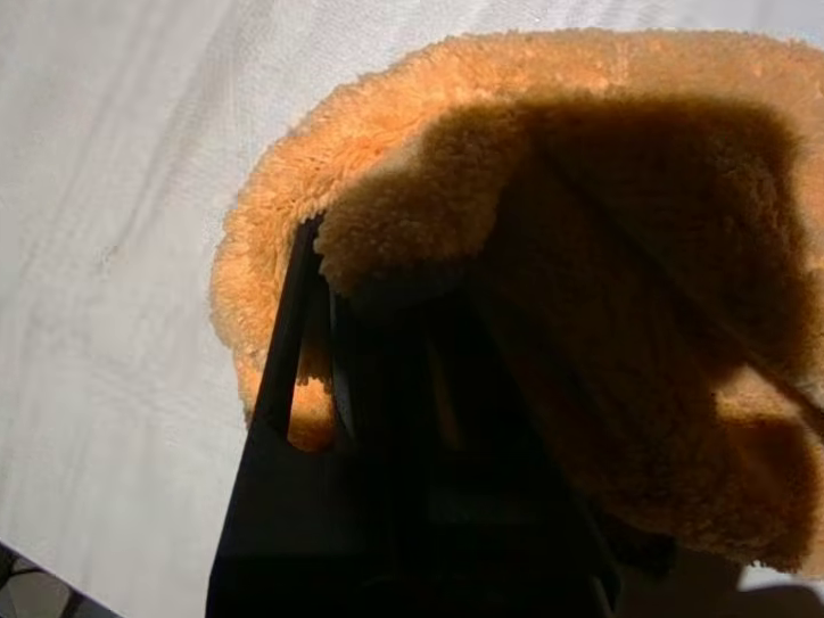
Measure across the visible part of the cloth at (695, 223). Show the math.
Physical size ≈ 9.4 cm
Edges: (605, 512), (754, 35)
Apparent size = √((754 - 605)² + (512 - 35)²) = 500 px
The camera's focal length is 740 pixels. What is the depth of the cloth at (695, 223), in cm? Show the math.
Distance from the camera = focal length × physical size / apparent size = 740 × 9.4 / 500 = 13.9 cm
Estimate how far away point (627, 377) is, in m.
0.139
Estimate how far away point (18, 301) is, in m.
0.213
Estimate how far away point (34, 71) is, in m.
0.207
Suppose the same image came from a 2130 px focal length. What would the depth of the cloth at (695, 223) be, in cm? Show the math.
Distance from the camera = focal length × physical size / apparent size = 2130 × 9.4 / 500 = 40.0 cm
